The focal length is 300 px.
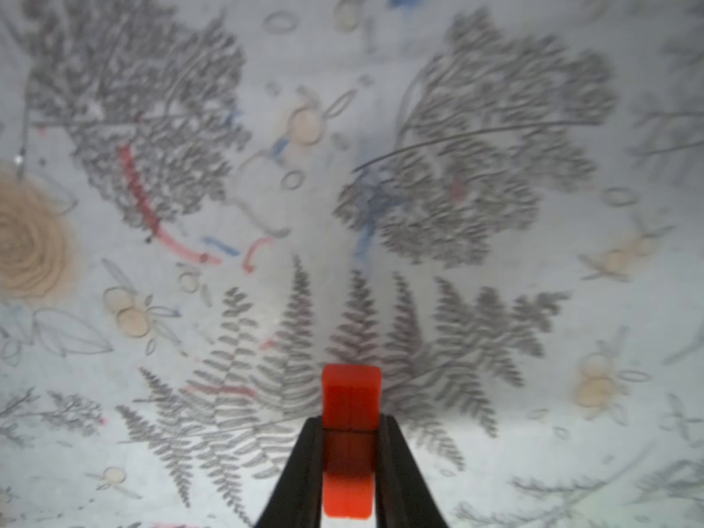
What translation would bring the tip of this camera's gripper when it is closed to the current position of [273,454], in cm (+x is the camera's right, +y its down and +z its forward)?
(-2.9, 1.6, 1.6)

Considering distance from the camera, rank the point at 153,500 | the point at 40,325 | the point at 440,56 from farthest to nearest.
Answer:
1. the point at 153,500
2. the point at 40,325
3. the point at 440,56

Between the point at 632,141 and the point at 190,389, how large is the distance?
15.1cm

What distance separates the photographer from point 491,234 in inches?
3.39

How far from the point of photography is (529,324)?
0.308ft

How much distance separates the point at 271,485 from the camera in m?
0.12

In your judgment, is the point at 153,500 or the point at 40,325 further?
the point at 153,500

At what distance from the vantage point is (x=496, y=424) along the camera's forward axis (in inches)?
4.14

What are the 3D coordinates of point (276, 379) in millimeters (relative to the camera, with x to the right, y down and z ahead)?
(-26, 37, 102)

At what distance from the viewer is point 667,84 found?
7.5cm

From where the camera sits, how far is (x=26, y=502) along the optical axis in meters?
0.12

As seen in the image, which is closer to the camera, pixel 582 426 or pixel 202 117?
pixel 202 117

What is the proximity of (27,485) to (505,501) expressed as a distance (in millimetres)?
191

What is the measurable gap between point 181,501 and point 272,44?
156 millimetres

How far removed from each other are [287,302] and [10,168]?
0.09 metres

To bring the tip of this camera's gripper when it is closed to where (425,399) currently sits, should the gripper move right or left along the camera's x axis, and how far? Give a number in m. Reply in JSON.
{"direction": "right", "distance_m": 0.026}

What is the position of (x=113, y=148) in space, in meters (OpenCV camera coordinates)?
(-0.066, -0.030, 0.081)

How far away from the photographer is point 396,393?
0.10 m

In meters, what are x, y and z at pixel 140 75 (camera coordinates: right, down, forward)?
(-0.055, -0.046, 0.076)

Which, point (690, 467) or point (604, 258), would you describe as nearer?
point (604, 258)

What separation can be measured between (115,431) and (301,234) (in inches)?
4.00

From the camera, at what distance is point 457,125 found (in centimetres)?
7.8

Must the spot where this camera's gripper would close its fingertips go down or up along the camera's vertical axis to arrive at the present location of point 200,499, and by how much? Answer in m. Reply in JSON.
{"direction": "down", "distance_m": 0.038}

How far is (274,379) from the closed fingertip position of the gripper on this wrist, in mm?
31

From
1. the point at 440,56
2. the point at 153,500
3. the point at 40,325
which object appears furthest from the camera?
the point at 153,500

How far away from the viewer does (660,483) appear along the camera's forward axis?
111 mm

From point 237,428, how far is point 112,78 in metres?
0.11
